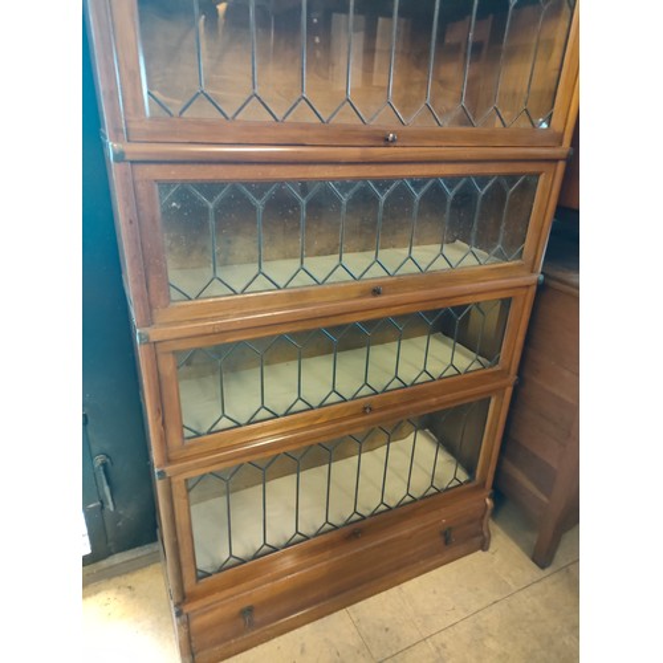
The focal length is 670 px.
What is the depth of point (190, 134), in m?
1.072
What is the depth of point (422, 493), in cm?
170.9
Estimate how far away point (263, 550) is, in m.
1.520
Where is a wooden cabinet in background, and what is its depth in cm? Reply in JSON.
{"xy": [548, 406], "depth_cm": 163.9}
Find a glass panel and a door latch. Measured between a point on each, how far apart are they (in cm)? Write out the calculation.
Glass panel: at (337, 231), depth ≈ 131.2 cm
Door latch: at (104, 480), depth ≈ 159.7 cm
Difference across the image ≈ 78.3 cm
Depth difference = 159.7 − 131.2 = 28.5 cm
Straight-line distance = √(difference across the image² + depth difference²) = √(78.3² + 28.5²) = 83.3 cm
